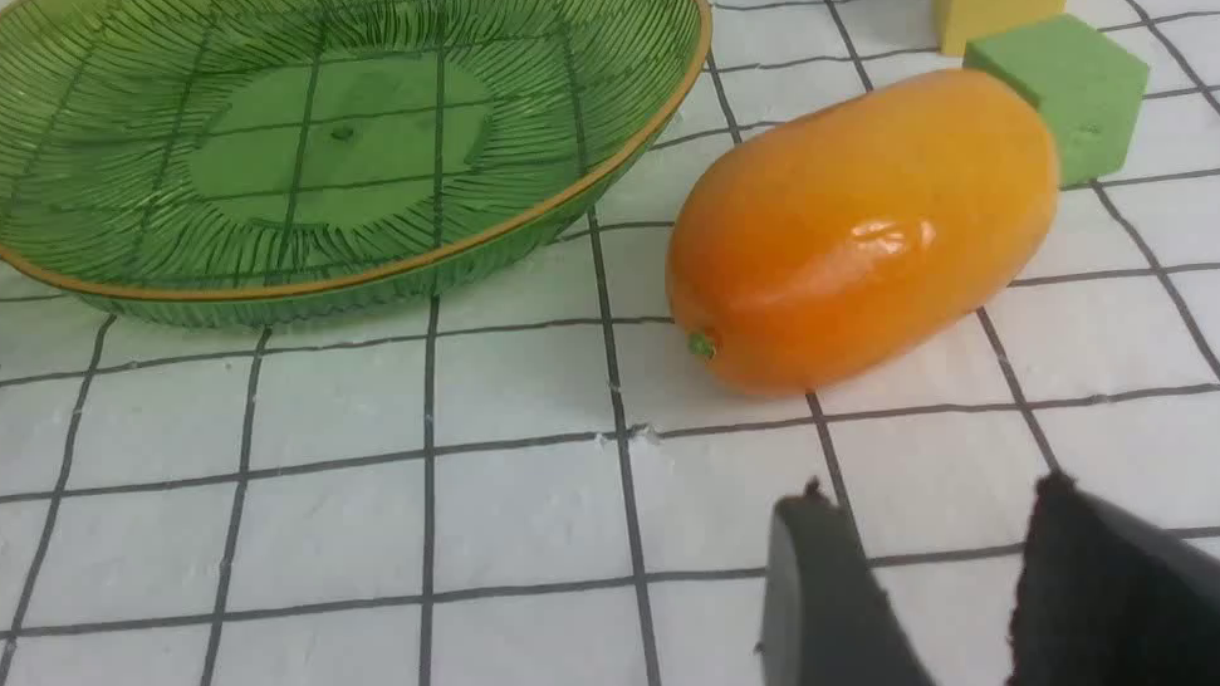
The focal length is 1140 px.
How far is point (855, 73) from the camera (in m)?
0.382
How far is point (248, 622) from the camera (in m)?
0.257
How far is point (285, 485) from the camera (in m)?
0.283
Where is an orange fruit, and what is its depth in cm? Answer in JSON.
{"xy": [860, 226], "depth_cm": 24.9}
